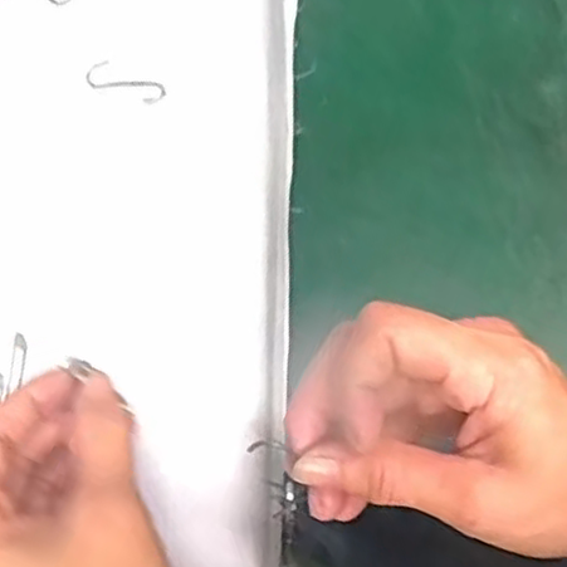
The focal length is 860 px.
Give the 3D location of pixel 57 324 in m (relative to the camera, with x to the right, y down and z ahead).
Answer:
(-0.097, 0.019, 0.374)

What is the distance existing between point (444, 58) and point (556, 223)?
11.73 inches

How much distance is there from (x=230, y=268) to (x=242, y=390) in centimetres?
5.9

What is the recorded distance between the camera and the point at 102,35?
41.9 cm

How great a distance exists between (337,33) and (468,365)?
43.88 inches

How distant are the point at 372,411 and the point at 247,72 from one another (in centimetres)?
23.2

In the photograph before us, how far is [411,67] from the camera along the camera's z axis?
4.265 ft

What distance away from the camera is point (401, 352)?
248 millimetres

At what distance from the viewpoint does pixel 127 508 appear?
0.243 meters

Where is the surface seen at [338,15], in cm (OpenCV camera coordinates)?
(7.9, -37.1, 130.9)

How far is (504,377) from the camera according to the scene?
0.246 meters

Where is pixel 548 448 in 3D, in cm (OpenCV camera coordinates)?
(7.8, 4.8, 24.7)

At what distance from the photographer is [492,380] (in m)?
0.246

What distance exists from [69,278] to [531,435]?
0.218 meters

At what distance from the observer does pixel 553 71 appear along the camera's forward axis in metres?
1.335

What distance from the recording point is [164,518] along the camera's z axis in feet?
1.092

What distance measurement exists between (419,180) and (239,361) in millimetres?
863

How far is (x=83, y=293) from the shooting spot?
38.1cm
